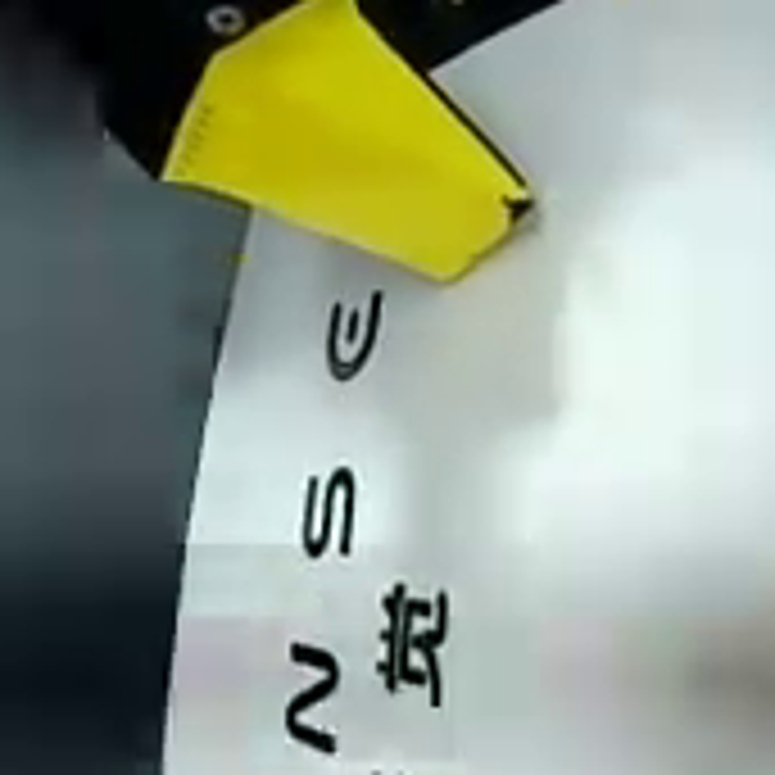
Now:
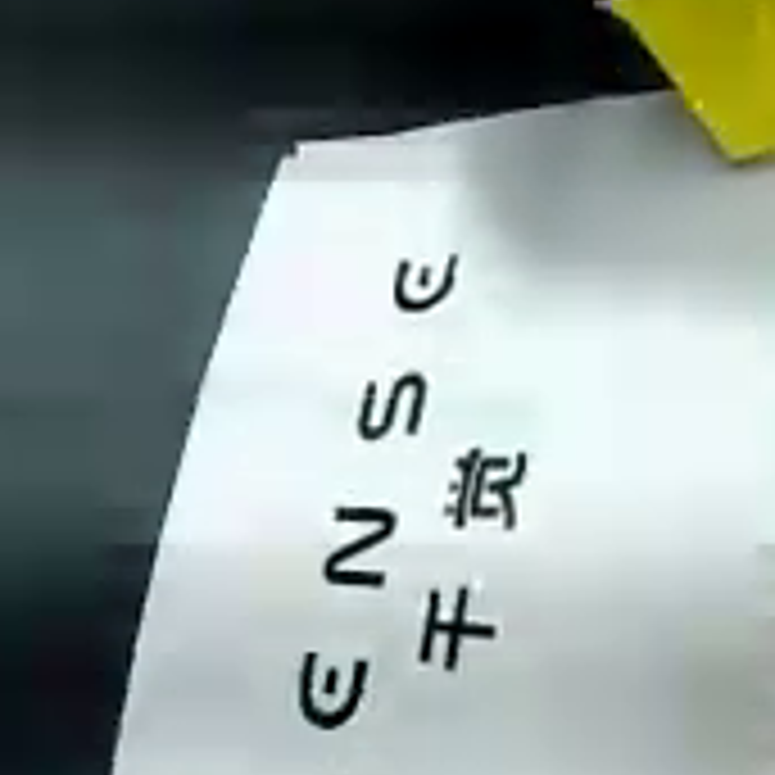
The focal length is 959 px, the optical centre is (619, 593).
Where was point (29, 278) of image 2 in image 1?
[43, 302]
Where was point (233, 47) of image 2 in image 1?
hidden
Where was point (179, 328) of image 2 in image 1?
[196, 364]
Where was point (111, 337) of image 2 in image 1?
[128, 373]
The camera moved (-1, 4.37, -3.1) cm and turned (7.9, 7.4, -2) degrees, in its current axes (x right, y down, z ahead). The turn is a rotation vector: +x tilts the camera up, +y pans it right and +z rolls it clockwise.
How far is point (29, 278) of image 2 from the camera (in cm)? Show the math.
Match in image 1: (43, 302)
Lens distortion: too large to triangulate
Depth by eye ≈ 27.5 cm
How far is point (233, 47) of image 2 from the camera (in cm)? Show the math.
Match in image 1: hidden, so can't triangulate
Depth by eye ≈ 27.7 cm
